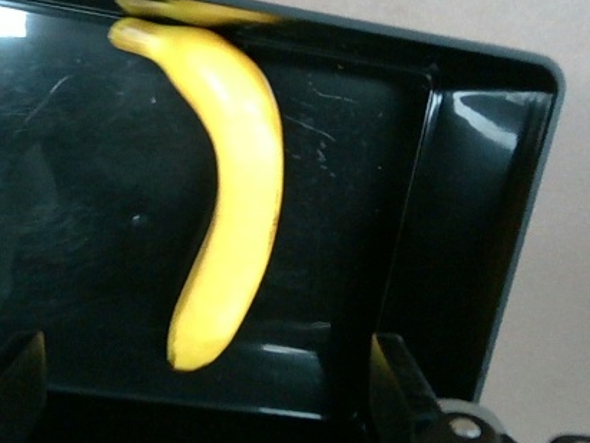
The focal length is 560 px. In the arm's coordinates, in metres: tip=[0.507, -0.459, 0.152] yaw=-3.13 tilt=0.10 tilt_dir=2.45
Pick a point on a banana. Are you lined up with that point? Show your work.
Banana: pixel (235, 184)
Where the gripper would land: (204, 241)
Offset right in the picture ≈ 0.015 m
Offset up in the picture ≈ 0.032 m
Picture right, in the arm's axes = (cos(yaw), sin(yaw)) = (cos(-3.13), sin(-3.13)) = (-1.000, -0.012)
Picture up, in the arm's axes = (-sin(yaw), cos(yaw)) = (0.012, -1.000)
Move = offset right · picture right + offset up · picture up = 0.015 · (-1.000, -0.012) + 0.032 · (0.012, -1.000) = (-0.015, -0.032) m
Goal = tip + move = (0.507, -0.459) + (-0.015, -0.032) = (0.492, -0.491) m
Distance to move = √((-0.015)² + (-0.032)²) = 0.035 m
Lined up (within 0.02 m)? 0.035 ≥ 0.02, so no
